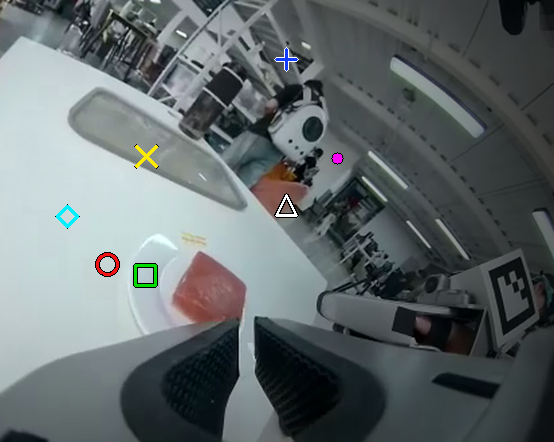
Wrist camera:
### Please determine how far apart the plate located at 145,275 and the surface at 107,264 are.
0.030 m

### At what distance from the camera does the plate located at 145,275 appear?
0.138 m

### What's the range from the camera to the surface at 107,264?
0.118 m

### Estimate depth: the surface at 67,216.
0.109 m

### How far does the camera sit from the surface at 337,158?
4.498 m

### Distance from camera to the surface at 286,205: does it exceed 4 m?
no

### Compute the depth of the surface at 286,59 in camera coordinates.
1.966 m

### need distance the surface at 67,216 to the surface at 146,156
0.185 m

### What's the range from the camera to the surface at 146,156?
0.263 m

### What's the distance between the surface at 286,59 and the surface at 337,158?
2.855 m

